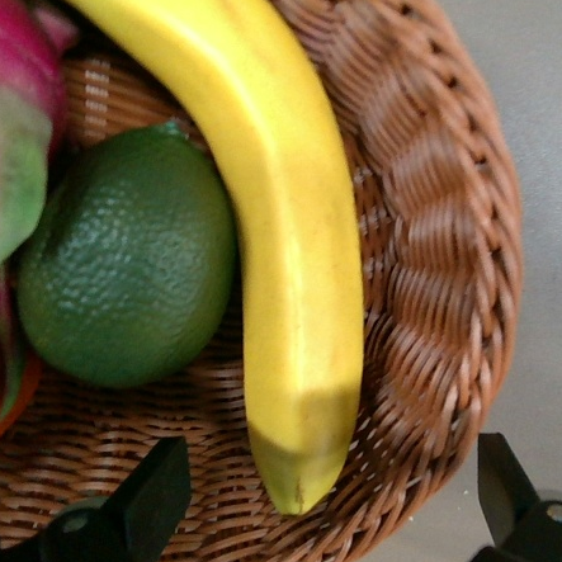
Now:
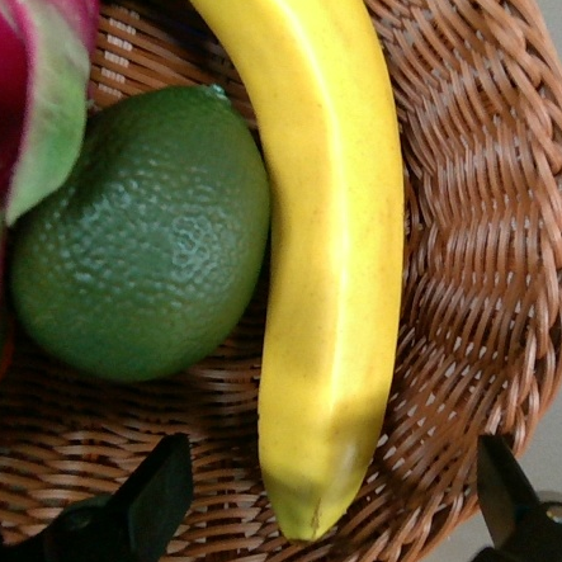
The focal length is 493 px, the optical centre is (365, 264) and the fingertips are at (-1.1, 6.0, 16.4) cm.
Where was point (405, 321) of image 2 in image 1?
[385, 309]
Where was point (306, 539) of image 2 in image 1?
[295, 514]
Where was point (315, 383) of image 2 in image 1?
[282, 375]
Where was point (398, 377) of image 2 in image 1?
[380, 361]
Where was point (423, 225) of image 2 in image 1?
[390, 218]
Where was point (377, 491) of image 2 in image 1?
[361, 469]
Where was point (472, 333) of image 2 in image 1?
[434, 315]
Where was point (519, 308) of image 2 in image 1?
[467, 290]
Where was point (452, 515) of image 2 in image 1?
[422, 487]
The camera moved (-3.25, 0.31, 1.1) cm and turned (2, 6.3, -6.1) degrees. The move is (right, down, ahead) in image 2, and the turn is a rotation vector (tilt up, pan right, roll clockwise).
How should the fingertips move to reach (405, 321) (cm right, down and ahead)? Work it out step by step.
Same point in image 1: (385, 309)
Lens distortion: small
Without the rotation = (385, 309) rotated by (-2, -6.3, 6.1) degrees = (325, 326)
Disparity in x = 325 - 405 = -80 px
Pixels from centre = 325 - 365 = -40 px
Depth = (focal length * move right - pixels from centre * move ahead) / disparity = (493 * (-3.25) - (-40) * 1.1) / (-80) = (-1602.25 - (-44)) / (-80) = -1558.25 / (-80) = 19.5 cm
Right of the camera = (x - centre x) * depth / focal length = (405 - 365) * 19.5 / 493 = 1.6 cm
Down from the camera = (y - centre y) * depth / focal length = (321 - 264) * 19.5 / 493 = 2.3 cm
Offset = (right, down, depth) - fingertips = (1.6, 2.3, 19.5) - (-1.1, 6.0, 16.4) = (2.7, -3.7, 3.1) cm
If I closed now, would that point be between the fingertips? no
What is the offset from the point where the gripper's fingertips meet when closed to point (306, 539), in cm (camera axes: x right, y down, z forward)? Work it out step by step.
Same point in image 1: (295, 514)
Lens distortion: small
Without the rotation = (295, 514) rotated by (-2, -6.3, 6.1) degrees = (208, 530)
Disparity in x = 208 - 306 = -98 px
Pixels from centre = 208 - 365 = -157 px
Depth = (focal length * move right - pixels from centre * move ahead) / disparity = (493 * (-3.25) - (-157) * 1.1) / (-98) = (-1602.25 - (-172.7)) / (-98) = -1429.55 / (-98) = 14.6 cm
Right of the camera = (x - centre x) * depth / focal length = (306 - 365) * 14.6 / 493 = -1.7 cm
Down from the camera = (y - centre y) * depth / focal length = (539 - 264) * 14.6 / 493 = 8.1 cm
Offset = (right, down, depth) - fingertips = (-1.7, 8.1, 14.6) - (-1.1, 6.0, 16.4) = (-0.6, 2.1, -1.8) cm
If I closed now, would that point be between the fingertips? no
